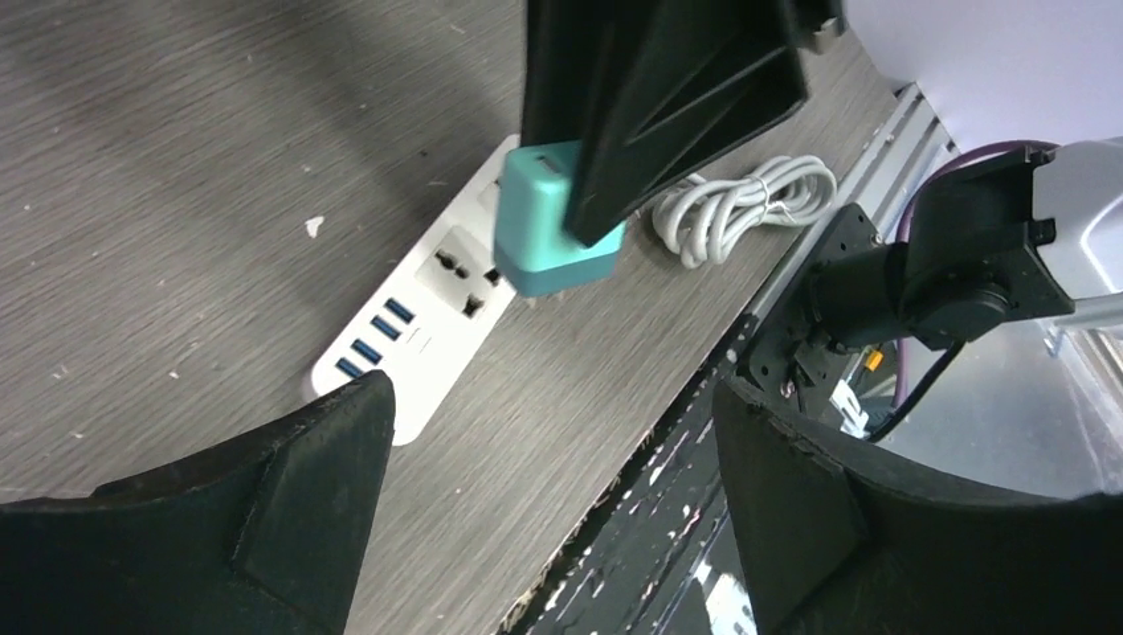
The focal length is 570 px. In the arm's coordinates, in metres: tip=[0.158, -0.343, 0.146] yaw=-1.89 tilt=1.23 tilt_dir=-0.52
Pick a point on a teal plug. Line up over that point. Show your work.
Teal plug: pixel (543, 258)
Going straight down, the gripper lands at: (414, 437)
Gap right in the picture ≈ 0.009 m
Gap up in the picture ≈ 0.048 m
Picture right, in the arm's axes = (cos(yaw), sin(yaw)) = (cos(-1.89), sin(-1.89)) = (-0.314, -0.949)
Picture up, in the arm's axes = (-sin(yaw), cos(yaw)) = (0.949, -0.314)
Move = gap right × picture right + gap up × picture up = 0.009 × (-0.314, -0.949) + 0.048 × (0.949, -0.314) = (0.043, -0.024) m
Goal = tip + move = (0.158, -0.343) + (0.043, -0.024) = (0.201, -0.367) m
Length of the move = √(0.043² + (-0.024)²) = 0.049 m
Lined up already (within 0.02 m)? 0.049 ≥ 0.02, so no
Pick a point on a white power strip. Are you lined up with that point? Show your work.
White power strip: pixel (415, 334)
Going straight down, the gripper lands at: (414, 437)
Gap right in the picture ≈ -0.012 m
Gap up in the picture ≈ 0.038 m
Picture right, in the arm's axes = (cos(yaw), sin(yaw)) = (cos(-1.89), sin(-1.89)) = (-0.314, -0.949)
Picture up, in the arm's axes = (-sin(yaw), cos(yaw)) = (0.949, -0.314)
Move = gap right × picture right + gap up × picture up = -0.012 × (-0.314, -0.949) + 0.038 × (0.949, -0.314) = (0.040, -0.001) m
Goal = tip + move = (0.158, -0.343) + (0.040, -0.001) = (0.198, -0.344) m
Length of the move = √(0.040² + (-0.001)²) = 0.040 m
Lined up (within 0.02 m)? 0.040 ≥ 0.02, so no
